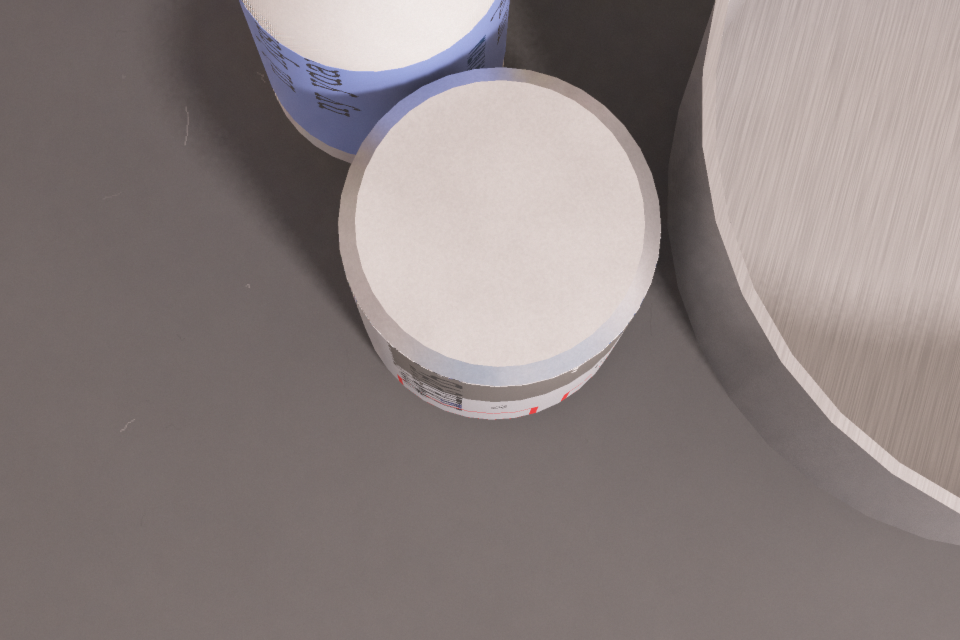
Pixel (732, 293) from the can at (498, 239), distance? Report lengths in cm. It's about 5.6 centimetres.
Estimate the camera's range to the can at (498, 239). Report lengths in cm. Close to 49.2 centimetres.
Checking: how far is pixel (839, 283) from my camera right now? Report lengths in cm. 59.8 centimetres.
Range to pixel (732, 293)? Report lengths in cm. I'd estimate 50.0 centimetres.
